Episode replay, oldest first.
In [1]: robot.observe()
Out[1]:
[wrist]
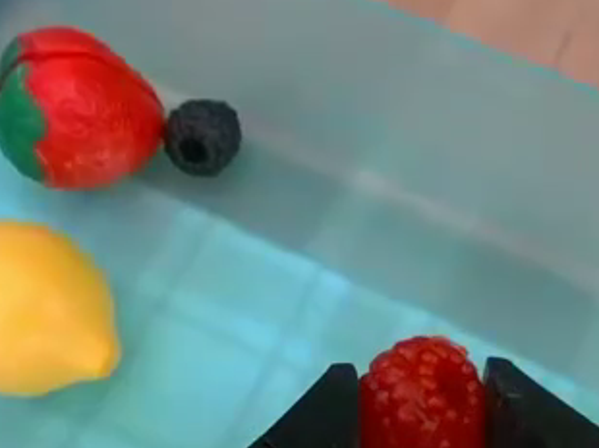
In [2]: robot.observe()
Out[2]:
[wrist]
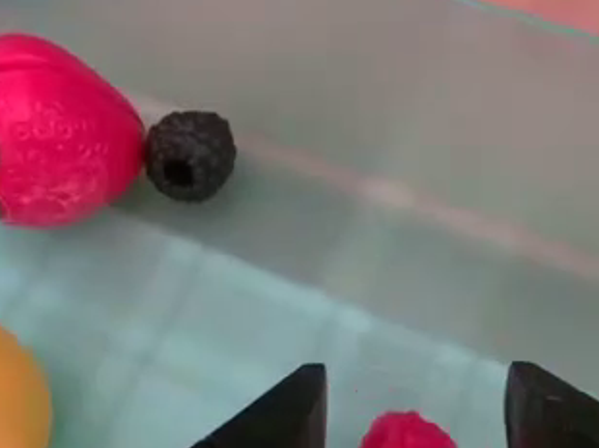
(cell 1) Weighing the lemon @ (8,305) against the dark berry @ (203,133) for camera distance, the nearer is the lemon.
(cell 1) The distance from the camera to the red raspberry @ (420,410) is 3.8 in.
